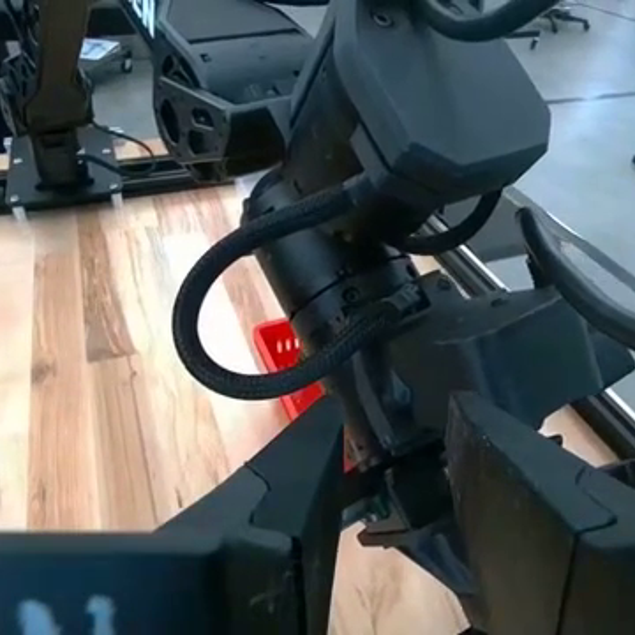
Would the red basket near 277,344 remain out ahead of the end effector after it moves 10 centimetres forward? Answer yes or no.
Yes.
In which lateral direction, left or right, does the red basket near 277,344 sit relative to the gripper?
Left, I think.
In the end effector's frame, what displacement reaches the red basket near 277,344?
The gripper should go 6.1 centimetres to the left, 11.2 centimetres down and 30.7 centimetres forward.
